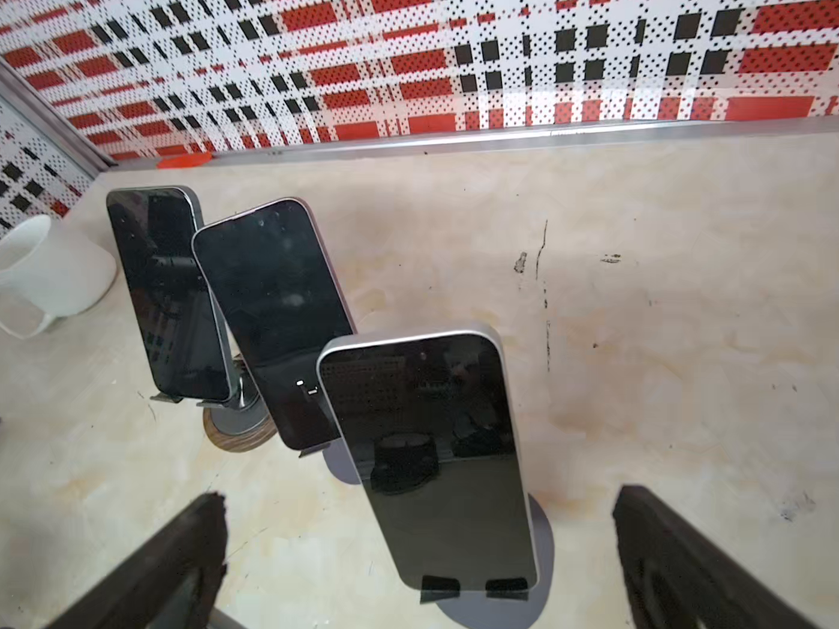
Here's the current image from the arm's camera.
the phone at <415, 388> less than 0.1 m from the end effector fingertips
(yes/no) Yes.
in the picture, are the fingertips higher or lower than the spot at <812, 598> The fingertips are higher in the picture.
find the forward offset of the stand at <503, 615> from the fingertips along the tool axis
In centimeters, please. Close to 8 cm.
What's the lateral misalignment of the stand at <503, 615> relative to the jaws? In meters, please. Should be 0.05 m to the right.
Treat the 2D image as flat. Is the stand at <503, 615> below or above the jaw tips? The stand at <503, 615> appears below the jaw tips in the 2D image.
